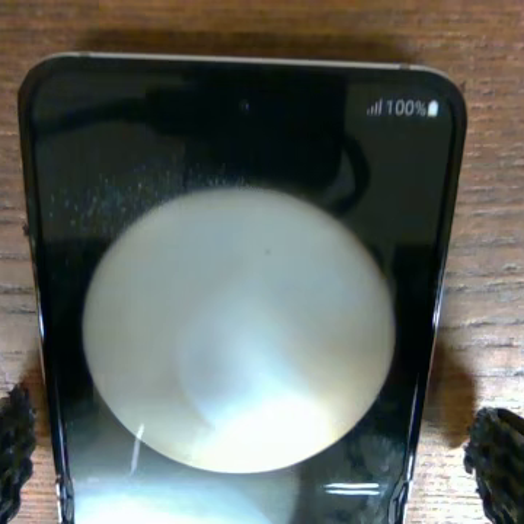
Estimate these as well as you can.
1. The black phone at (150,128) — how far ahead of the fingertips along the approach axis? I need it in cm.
Approx. 0.7 cm.
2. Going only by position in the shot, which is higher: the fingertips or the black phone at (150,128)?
The black phone at (150,128).
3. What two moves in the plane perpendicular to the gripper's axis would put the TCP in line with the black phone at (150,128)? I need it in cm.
1.7 cm to the left, 5.8 cm up.
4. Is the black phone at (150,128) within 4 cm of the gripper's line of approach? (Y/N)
N.
